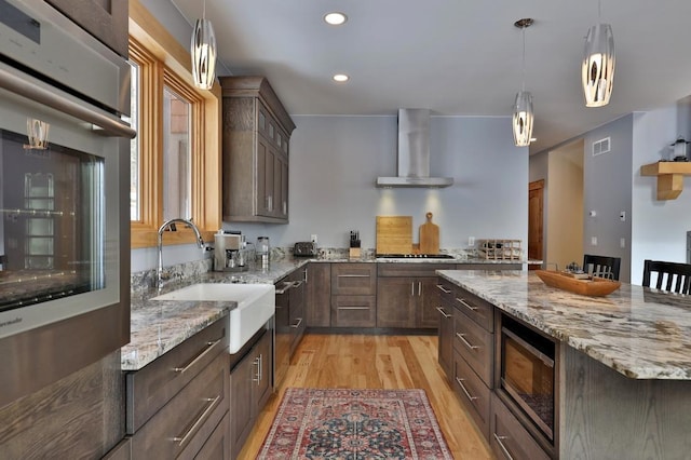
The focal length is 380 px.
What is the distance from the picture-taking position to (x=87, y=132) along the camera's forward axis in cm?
74

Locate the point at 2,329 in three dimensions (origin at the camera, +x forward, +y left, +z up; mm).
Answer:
(566, 506, -147)

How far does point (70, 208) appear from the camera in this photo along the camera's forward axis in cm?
72

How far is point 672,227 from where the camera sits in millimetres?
4648

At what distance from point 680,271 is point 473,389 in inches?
52.5

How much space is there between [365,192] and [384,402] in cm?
282

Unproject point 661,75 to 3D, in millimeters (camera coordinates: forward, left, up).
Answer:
(3539, -2914, 1429)

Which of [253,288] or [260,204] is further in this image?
[260,204]

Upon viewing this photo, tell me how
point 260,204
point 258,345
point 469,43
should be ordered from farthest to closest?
point 260,204, point 469,43, point 258,345

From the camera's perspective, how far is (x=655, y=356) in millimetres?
1022

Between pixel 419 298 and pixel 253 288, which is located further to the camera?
pixel 419 298

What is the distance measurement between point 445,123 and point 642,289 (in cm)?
334

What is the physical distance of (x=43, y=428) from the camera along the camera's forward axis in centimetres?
69

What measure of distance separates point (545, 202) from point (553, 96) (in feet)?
10.6

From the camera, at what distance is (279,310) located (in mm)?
2750

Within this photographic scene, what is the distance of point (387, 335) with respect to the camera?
4.47 m

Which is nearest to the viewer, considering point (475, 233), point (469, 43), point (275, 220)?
point (469, 43)

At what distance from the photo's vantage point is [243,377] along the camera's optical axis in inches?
76.2

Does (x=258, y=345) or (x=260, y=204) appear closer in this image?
(x=258, y=345)

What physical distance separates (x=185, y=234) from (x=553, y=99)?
13.1ft

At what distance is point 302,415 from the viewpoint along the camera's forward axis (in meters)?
2.51

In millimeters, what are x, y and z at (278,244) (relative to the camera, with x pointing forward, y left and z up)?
(4910, 864, -187)

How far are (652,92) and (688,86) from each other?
0.29 m
